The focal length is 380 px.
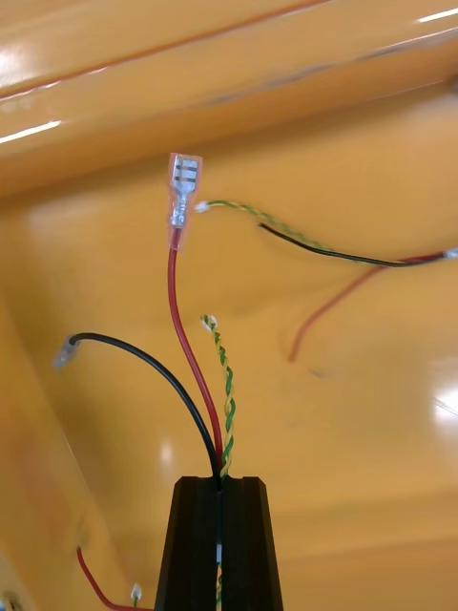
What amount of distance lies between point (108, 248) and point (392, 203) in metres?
0.138

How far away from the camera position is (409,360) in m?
0.201

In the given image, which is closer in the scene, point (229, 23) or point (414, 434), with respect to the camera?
point (229, 23)

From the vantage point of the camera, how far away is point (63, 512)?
8.41 inches

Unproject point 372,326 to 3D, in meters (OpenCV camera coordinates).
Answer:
(0.079, 0.011, 0.195)

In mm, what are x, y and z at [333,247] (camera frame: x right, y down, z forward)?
(55, -28, 183)

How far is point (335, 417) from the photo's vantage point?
215 millimetres

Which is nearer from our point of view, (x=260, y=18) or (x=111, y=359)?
(x=260, y=18)

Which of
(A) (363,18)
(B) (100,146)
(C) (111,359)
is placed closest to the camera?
(A) (363,18)

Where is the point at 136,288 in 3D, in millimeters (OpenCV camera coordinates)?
(-43, -8, 193)

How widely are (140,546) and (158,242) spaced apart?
208 mm

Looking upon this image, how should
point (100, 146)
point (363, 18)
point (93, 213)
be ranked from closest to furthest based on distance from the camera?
point (363, 18), point (100, 146), point (93, 213)

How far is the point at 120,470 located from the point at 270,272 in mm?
154

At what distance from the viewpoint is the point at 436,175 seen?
170 mm

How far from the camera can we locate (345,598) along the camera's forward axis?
231 millimetres

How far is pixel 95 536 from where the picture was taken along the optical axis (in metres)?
0.241

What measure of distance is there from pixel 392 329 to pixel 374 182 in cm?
7.5

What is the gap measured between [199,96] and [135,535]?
0.263 metres

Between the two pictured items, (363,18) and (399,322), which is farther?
(399,322)

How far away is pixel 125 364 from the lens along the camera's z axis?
0.683ft

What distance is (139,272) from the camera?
0.190 m

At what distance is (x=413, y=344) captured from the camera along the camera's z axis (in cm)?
19.8

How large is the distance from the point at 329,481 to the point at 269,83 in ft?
0.715
